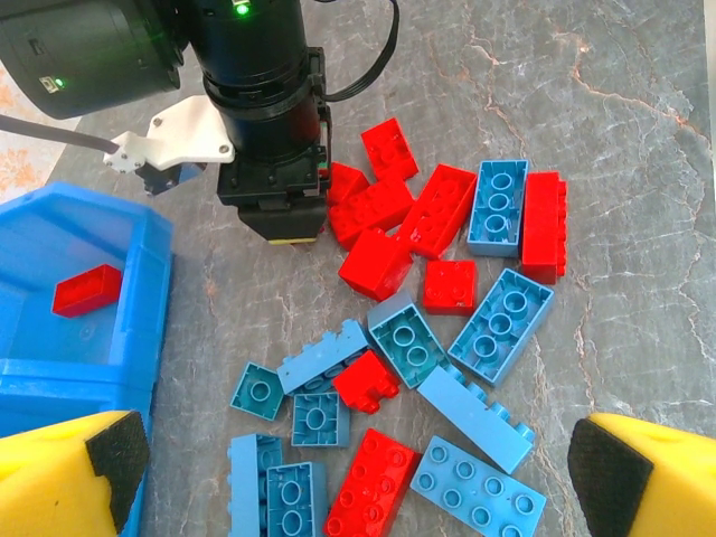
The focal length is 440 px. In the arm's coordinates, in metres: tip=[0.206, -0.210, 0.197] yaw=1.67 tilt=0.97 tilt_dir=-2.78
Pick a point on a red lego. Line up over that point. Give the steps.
Red lego: pixel (376, 483)
Spot straight below the gripper: (472, 467)
Error right in the picture ≈ -0.054 m
Error up in the picture ≈ -0.008 m
Picture right, in the arm's axes = (cos(yaw), sin(yaw)) = (cos(1.67), sin(1.67)) = (-0.099, 0.995)
Picture up, in the arm's axes = (-sin(yaw), cos(yaw)) = (-0.995, -0.099)
Move = error right · picture right + error up · picture up = -0.054 · (-0.099, 0.995) + (-0.008) · (-0.995, -0.099) = (0.013, -0.053) m
New position = tip + move = (0.206, -0.210) + (0.013, -0.053) = (0.219, -0.263) m
Length of the move = √(0.013² + (-0.053)²) = 0.055 m
Already lined up (within 0.02 m)? 0.055 ≥ 0.02, so no
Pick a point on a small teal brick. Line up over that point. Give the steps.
Small teal brick: pixel (490, 502)
Spot straight below the gripper: (472, 467)
Error right in the picture ≈ 0.006 m
Error up in the picture ≈ -0.017 m
Picture right, in the arm's axes = (cos(yaw), sin(yaw)) = (cos(1.67), sin(1.67)) = (-0.099, 0.995)
Picture up, in the arm's axes = (-sin(yaw), cos(yaw)) = (-0.995, -0.099)
Move = error right · picture right + error up · picture up = 0.006 · (-0.099, 0.995) + (-0.017) · (-0.995, -0.099) = (0.016, 0.008) m
New position = tip + move = (0.206, -0.210) + (0.016, 0.008) = (0.222, -0.202) m
Length of the move = √(0.016² + 0.008²) = 0.018 m
Already lined up (within 0.02 m)? 0.018 < 0.02, so yes
